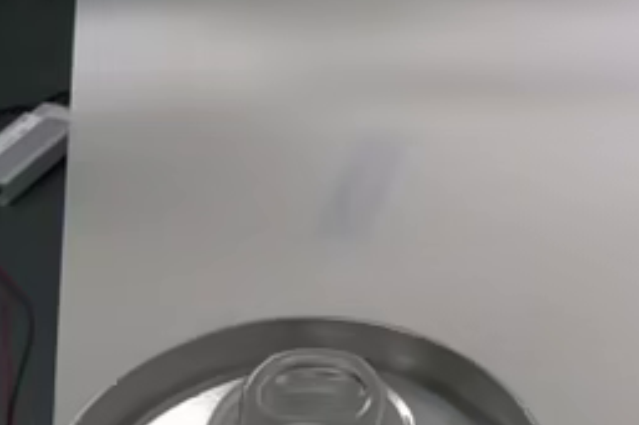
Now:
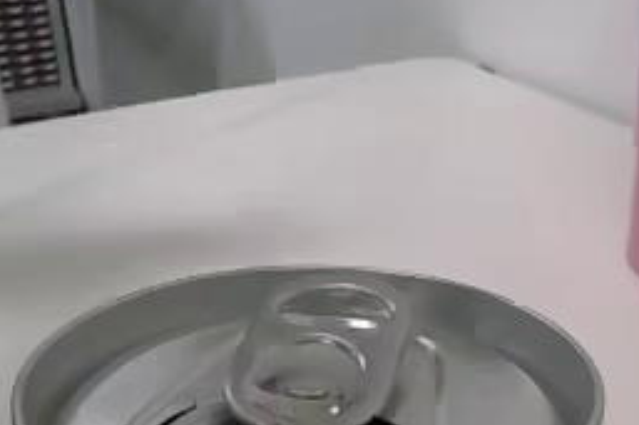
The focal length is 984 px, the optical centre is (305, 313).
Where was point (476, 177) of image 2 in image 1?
out of view
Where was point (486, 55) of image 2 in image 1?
out of view
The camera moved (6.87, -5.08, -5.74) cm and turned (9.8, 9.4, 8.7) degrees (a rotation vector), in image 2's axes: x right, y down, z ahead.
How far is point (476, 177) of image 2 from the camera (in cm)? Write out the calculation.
Same point in image 1: out of view, so can't triangulate
Depth by eye ≈ 69.8 cm
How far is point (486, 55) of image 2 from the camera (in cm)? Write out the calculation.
Same point in image 1: out of view, so can't triangulate
Depth by eye ≈ 96.4 cm
